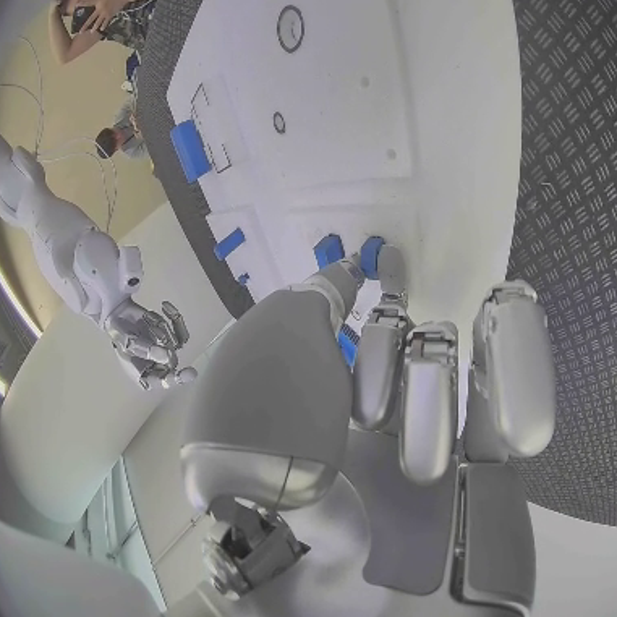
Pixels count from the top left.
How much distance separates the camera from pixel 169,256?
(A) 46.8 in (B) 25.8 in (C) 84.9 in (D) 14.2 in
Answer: (A) 46.8 in
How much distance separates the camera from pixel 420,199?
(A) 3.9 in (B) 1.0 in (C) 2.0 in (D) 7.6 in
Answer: (A) 3.9 in
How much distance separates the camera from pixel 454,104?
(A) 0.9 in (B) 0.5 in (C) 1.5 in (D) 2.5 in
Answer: (D) 2.5 in
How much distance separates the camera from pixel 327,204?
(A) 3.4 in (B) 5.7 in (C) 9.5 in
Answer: (B) 5.7 in
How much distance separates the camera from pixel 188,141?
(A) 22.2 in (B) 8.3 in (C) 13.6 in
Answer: (B) 8.3 in
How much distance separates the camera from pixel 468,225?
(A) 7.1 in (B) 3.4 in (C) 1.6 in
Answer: (B) 3.4 in
